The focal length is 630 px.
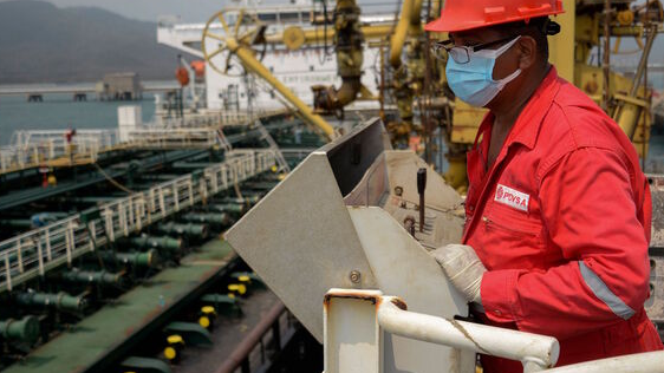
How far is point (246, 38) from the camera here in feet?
70.3

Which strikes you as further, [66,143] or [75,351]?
[66,143]

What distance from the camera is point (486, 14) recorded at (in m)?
1.91

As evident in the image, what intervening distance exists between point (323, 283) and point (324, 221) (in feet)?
0.66

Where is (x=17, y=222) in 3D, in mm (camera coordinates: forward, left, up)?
(15609, 7401, -846)

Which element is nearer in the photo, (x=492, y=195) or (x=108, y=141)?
(x=492, y=195)

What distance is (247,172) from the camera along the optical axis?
908 inches

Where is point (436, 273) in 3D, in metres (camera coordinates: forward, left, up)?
(1.92, -0.32, -0.27)

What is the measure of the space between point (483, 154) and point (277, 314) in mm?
9964

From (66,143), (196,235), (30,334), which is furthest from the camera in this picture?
(66,143)

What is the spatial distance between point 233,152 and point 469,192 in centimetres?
2249

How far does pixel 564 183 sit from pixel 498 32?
0.59m

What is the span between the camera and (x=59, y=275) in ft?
41.2

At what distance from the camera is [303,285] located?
6.60 ft

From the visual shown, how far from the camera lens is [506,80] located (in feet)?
6.55

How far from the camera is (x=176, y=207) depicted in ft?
55.5

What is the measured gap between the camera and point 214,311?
13455 mm

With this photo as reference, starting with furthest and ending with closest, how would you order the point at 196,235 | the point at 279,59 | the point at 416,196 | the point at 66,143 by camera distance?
1. the point at 279,59
2. the point at 66,143
3. the point at 196,235
4. the point at 416,196

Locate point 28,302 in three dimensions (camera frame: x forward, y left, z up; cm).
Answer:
(1120, 511, -197)

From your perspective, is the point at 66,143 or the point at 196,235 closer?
the point at 196,235

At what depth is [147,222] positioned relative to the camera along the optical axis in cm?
1551

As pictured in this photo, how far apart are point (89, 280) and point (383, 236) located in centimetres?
1175

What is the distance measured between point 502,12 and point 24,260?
1208 centimetres
